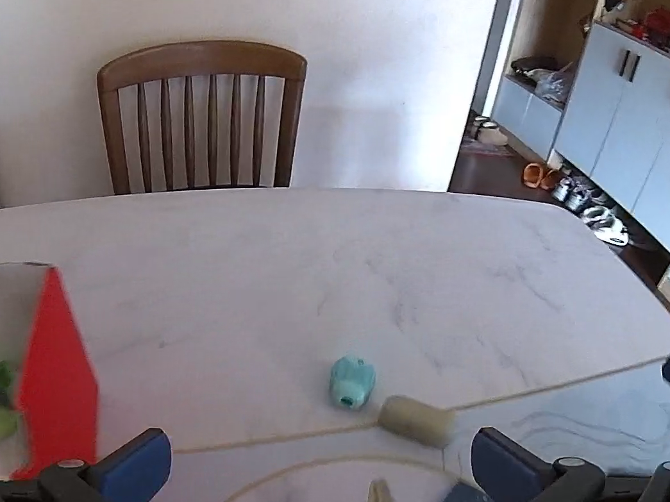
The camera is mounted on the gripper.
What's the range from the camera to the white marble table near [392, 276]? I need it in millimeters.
about 431 mm
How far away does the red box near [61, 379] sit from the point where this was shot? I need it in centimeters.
about 22.3 cm
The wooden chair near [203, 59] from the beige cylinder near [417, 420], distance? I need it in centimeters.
about 92.3 cm
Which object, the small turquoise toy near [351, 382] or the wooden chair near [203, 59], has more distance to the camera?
the wooden chair
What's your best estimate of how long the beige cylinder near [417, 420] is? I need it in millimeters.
about 50 mm
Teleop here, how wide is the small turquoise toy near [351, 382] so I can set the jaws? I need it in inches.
about 1.2 in
